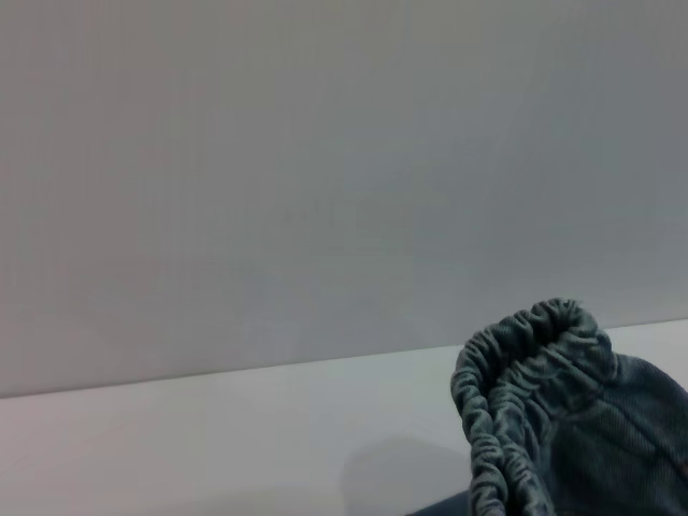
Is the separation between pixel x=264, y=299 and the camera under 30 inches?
Yes
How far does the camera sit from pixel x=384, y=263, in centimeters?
40.1 centimeters
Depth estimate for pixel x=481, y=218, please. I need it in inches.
15.7 inches
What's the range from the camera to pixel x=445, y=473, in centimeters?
38.5 centimeters
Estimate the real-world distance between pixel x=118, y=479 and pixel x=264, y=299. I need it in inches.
4.9 inches
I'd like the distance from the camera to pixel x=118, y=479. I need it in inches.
13.7 inches
